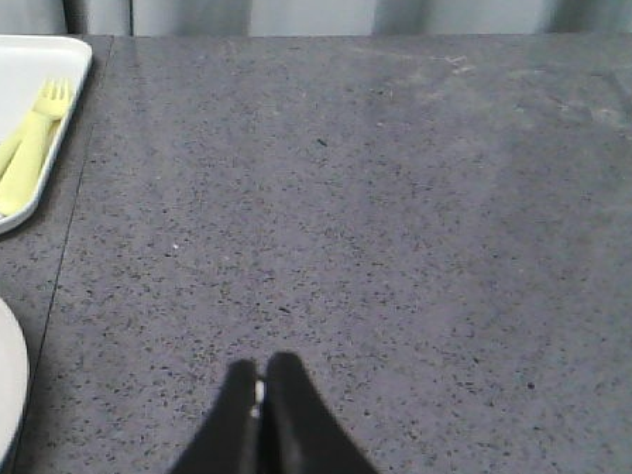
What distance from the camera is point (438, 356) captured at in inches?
14.35

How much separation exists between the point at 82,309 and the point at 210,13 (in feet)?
1.29

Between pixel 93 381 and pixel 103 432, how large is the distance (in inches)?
1.18

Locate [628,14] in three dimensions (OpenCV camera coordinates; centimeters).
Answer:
(31.4, -22.5, 73.0)

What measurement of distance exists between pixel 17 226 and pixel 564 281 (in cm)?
32.7

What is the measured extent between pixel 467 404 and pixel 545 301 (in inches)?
3.71

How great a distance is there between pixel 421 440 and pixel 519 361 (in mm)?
76

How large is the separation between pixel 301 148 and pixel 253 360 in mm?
205

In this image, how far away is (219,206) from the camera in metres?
0.45

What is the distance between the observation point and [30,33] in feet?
2.06

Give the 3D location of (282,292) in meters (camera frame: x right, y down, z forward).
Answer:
(-0.019, 0.031, 0.390)

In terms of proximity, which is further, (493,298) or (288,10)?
(288,10)

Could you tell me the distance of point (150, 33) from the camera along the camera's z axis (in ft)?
2.13

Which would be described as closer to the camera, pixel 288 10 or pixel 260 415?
pixel 260 415

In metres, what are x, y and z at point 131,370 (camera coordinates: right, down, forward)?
(-0.091, 0.066, 0.338)

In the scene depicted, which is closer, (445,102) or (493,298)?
(493,298)

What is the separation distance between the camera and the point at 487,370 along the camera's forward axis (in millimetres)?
360

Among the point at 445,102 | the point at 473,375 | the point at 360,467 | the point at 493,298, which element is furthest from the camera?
the point at 445,102

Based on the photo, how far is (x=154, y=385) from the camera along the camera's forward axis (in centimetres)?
33.2

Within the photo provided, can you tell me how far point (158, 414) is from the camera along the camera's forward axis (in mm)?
320

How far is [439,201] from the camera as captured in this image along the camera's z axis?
47.2 cm

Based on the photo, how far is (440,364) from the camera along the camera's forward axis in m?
0.36

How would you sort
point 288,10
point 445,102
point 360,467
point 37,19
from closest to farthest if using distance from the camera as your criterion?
point 360,467
point 445,102
point 37,19
point 288,10
